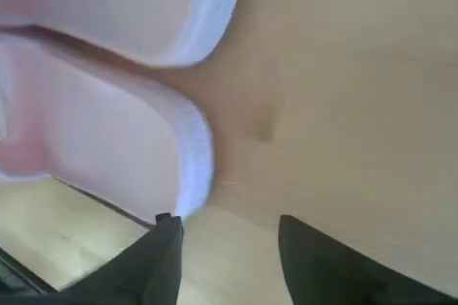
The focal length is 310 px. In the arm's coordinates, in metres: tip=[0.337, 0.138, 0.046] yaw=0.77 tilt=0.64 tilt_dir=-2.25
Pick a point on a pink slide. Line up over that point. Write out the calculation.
Pink slide: at (93, 126)
Going straight down, the gripper lands at: (301, 167)
Error right in the image ≈ -0.141 m
Error up in the image ≈ 0.001 m
Image right, in the arm's axes = (cos(yaw), sin(yaw)) = (cos(0.77), sin(0.77)) = (0.718, 0.696)
Image up, in the arm's axes = (-sin(yaw), cos(yaw)) = (-0.696, 0.718)
Move = error right × image right + error up × image up = -0.141 × (0.718, 0.696) + 0.001 × (-0.696, 0.718) = (-0.102, -0.097) m
Target = tip + move = (0.337, 0.138) + (-0.102, -0.097) = (0.235, 0.041) m
Distance to move = √((-0.102)² + (-0.097)²) = 0.141 m
Lined up before the move (within 0.02 m)? 0.141 ≥ 0.02, so no
